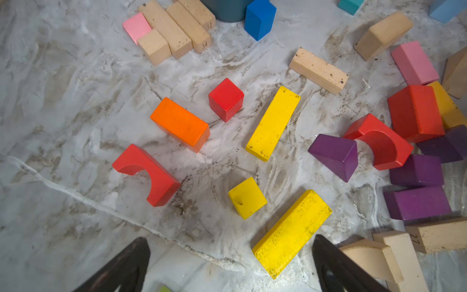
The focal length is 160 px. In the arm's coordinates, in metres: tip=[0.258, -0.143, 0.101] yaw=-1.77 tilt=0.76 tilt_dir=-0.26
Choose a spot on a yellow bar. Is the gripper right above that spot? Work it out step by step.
Yellow bar: pixel (290, 232)
Spot straight below the gripper: (226, 224)
Error right in the image ≈ 0.063 m
Error up in the image ≈ -0.006 m
Image right, in the arm's axes = (cos(yaw), sin(yaw)) = (cos(-1.77), sin(-1.77)) = (-0.198, -0.980)
Image up, in the arm's axes = (-sin(yaw), cos(yaw)) = (0.980, -0.198)
Move = error right × image right + error up × image up = 0.063 × (-0.198, -0.980) + (-0.006) × (0.980, -0.198) = (-0.018, -0.061) m
Goal = tip + move = (0.258, -0.143) + (-0.018, -0.061) = (0.240, -0.204) m
Distance to move = √((-0.018)² + (-0.061)²) = 0.064 m
Lined up (within 0.02 m)? 0.064 ≥ 0.02, so no
